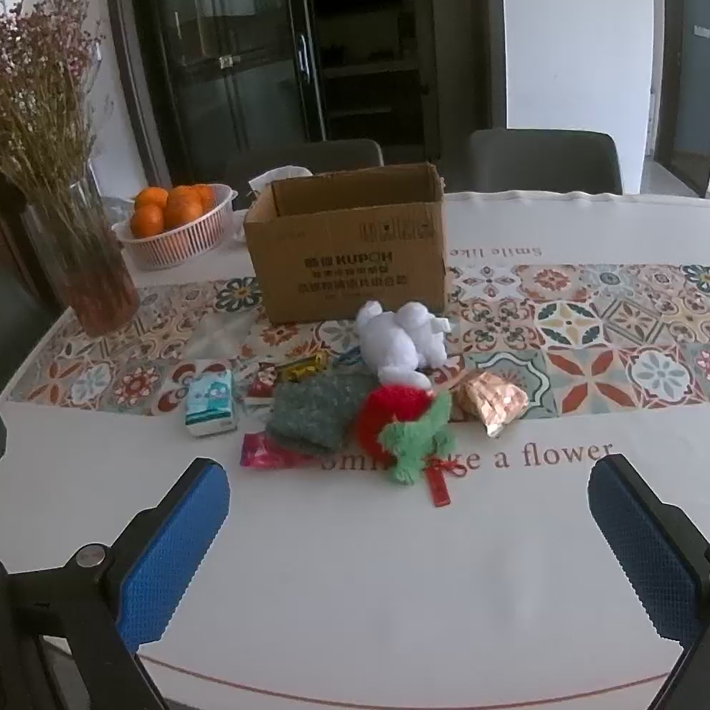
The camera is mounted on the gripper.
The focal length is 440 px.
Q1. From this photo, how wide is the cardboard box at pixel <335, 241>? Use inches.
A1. 9

